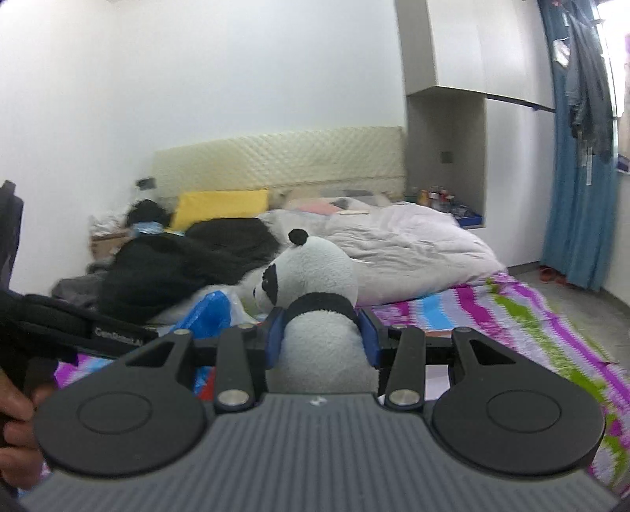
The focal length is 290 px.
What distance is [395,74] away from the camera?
1.875 m

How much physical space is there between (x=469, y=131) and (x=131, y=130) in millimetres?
2525

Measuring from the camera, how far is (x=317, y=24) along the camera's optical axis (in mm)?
1725

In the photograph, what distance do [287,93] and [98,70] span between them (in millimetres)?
1597

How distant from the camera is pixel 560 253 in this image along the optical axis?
175.0cm

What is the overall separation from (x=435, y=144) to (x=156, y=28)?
242.1 centimetres

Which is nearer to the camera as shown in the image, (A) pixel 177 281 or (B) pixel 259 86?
(A) pixel 177 281

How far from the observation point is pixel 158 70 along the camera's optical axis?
1.715 m

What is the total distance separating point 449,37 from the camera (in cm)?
132.4

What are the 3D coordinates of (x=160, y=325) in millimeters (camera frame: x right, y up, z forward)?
(-444, -232, 706)

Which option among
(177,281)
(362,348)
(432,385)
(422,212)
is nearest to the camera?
(362,348)

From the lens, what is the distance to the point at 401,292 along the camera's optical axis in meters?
0.773

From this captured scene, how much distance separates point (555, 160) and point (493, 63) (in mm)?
909

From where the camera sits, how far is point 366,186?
2035mm

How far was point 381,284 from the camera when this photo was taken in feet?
2.570

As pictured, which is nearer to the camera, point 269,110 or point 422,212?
point 422,212

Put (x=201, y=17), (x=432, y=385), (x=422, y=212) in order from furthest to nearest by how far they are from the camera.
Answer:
(x=201, y=17), (x=422, y=212), (x=432, y=385)

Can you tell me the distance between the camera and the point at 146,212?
1789 mm

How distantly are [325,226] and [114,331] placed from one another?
1133 millimetres

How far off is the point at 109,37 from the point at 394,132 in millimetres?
2555

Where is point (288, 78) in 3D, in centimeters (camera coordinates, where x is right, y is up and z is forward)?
(-22.4, 117.3, 184.9)

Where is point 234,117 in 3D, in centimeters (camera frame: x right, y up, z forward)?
(-60.5, 89.3, 190.4)

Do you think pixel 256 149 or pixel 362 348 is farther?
pixel 256 149
